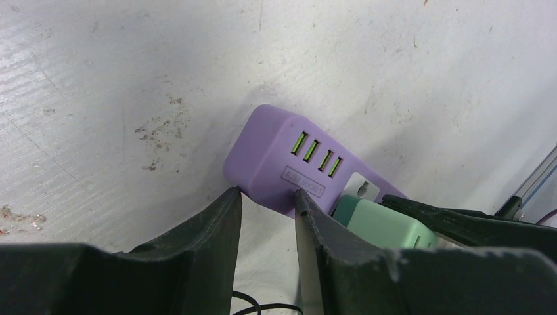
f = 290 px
What's the distance from my viewpoint to the surface at [544, 20]? Answer in a sentence. The depth at the surface at [544, 20] is 31.0 cm.
how far away is the surface at [476, 127] from the camera in this shot
Answer in a sentence. Along the camera's viewing axis, the surface at [476, 127] is 30.3 cm out.
Estimate the distance that separates the surface at [317, 21] and the surface at [544, 20]. Answer in a sentence. The estimated distance from the surface at [544, 20] to the surface at [317, 21] is 31.9 cm.
depth from camera for the surface at [131, 181]
Answer in a sentence. The distance between the lens and the surface at [131, 181] is 13.4 cm.
Do you think the surface at [448, 29] or the surface at [317, 21] is closer to the camera? Answer in a sentence. Between the surface at [448, 29] and the surface at [317, 21], the one closer to the camera is the surface at [317, 21].
is the camera less than 8 cm away from the surface at [182, 130] No.
